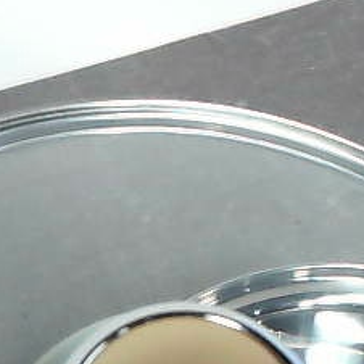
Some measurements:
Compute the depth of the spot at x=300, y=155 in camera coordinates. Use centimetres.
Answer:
Close to 20.6 centimetres.
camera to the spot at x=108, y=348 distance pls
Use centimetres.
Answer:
10.9 centimetres or so.
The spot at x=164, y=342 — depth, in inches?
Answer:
Approximately 4.3 inches.
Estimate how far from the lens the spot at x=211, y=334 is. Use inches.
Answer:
About 4.3 inches from the camera.
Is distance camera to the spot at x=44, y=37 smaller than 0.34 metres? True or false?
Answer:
false
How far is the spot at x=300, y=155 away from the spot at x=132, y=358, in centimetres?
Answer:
It's about 11.2 centimetres.
